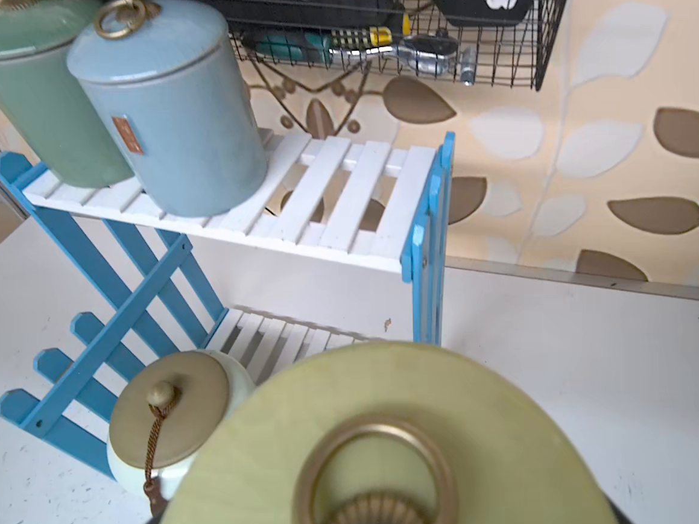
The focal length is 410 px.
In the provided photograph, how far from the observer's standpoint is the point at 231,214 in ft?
0.864

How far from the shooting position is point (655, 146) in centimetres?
42.0

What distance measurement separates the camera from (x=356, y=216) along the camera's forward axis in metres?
0.250

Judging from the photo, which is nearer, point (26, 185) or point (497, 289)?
point (26, 185)

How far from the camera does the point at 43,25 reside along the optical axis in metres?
0.239

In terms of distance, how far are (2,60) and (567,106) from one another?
458mm

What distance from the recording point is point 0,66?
23.6 centimetres

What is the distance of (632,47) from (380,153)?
0.923 ft

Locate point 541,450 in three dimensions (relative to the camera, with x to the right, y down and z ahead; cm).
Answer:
(3.4, 3.1, 6.8)

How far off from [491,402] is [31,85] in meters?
0.290

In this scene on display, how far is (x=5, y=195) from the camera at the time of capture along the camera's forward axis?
780 mm

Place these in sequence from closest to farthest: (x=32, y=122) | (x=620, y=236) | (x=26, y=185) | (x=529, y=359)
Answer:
(x=32, y=122) < (x=26, y=185) < (x=529, y=359) < (x=620, y=236)

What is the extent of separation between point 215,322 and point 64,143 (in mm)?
304

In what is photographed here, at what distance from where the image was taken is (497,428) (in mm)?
70

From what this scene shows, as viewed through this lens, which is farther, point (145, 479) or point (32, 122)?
point (145, 479)

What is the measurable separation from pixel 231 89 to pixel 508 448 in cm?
22.1

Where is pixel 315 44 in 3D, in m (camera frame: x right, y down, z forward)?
(-0.021, -0.138, 0.287)

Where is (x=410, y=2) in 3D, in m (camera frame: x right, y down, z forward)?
(0.044, -0.168, 0.289)

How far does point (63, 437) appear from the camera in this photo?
0.364m

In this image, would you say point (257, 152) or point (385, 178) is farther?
point (385, 178)

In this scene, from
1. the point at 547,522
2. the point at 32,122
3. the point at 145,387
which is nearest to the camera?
the point at 547,522

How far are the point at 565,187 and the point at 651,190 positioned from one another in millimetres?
93

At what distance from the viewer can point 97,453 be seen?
396 millimetres
